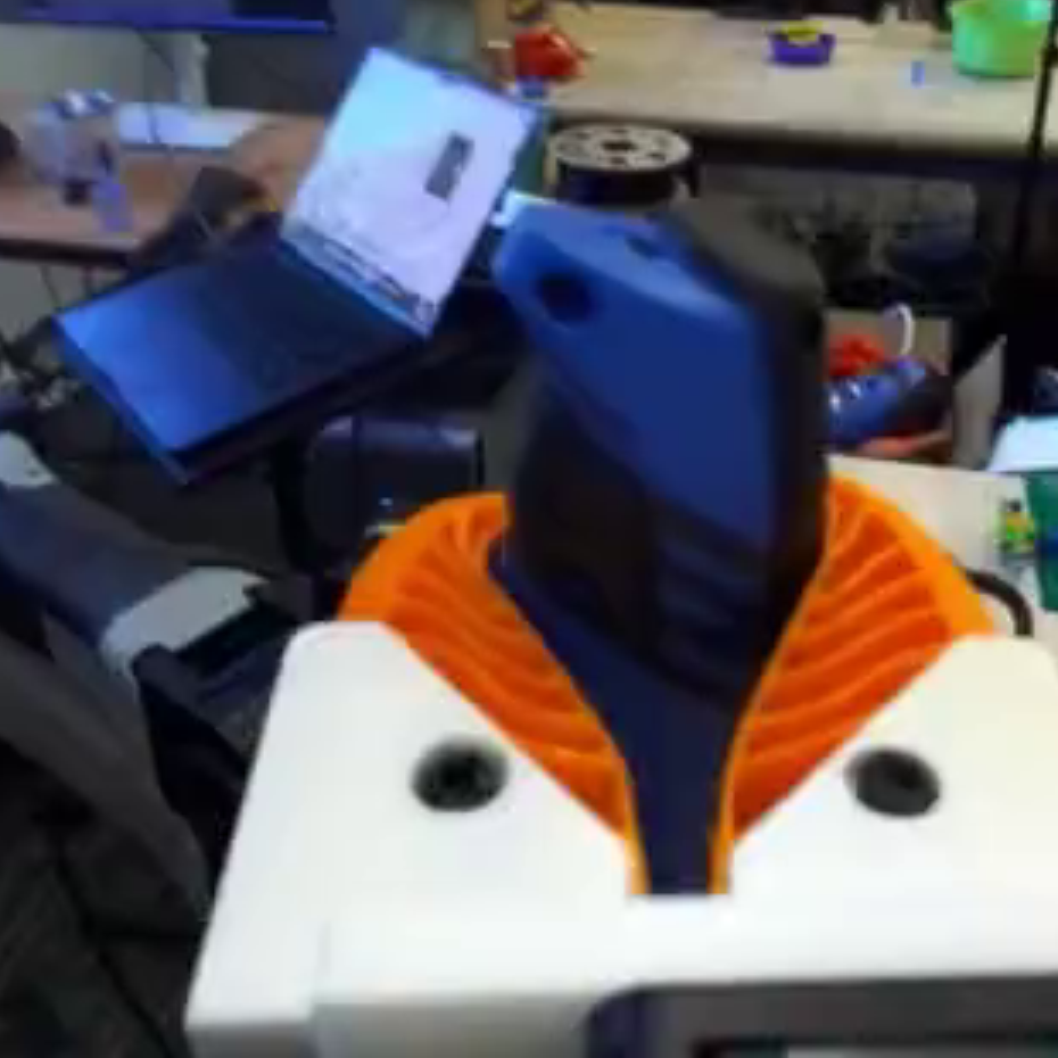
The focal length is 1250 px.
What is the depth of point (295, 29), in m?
1.863
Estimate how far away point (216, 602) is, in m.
0.447
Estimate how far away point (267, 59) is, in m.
2.297
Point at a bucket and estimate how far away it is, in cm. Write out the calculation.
Position in the image: (1001, 18)
Edges: (953, 35), (1046, 35)
Size in the image = 1046 - 953 = 93 px
Real size ~ 16.9 cm
Distance = focal length * real size / size in the image = 1250 * 16.9 / 93 = 227.2 cm
